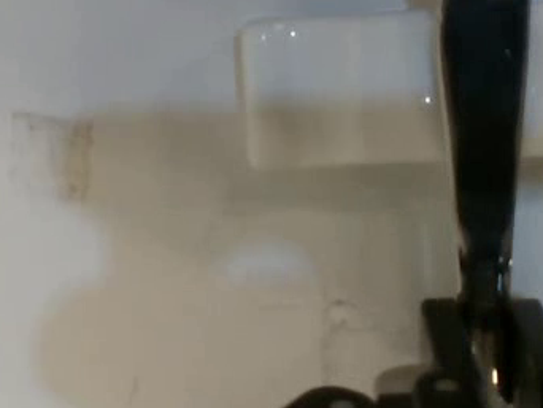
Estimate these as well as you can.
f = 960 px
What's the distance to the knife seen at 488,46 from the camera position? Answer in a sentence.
Relative to the camera, the knife seen at 488,46 sits at a depth of 0.167 meters.

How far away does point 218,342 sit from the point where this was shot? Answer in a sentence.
The estimated depth of point 218,342 from the camera is 0.226 meters.

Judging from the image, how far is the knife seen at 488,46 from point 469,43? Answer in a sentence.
The actual distance between the knife seen at 488,46 and point 469,43 is close to 0.003 meters.

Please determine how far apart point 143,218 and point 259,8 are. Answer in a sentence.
In the real scene, point 143,218 and point 259,8 are separated by 0.055 meters, point to point.

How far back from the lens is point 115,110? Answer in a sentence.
The range from the camera to point 115,110 is 0.224 meters.

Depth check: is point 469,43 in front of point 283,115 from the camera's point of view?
yes

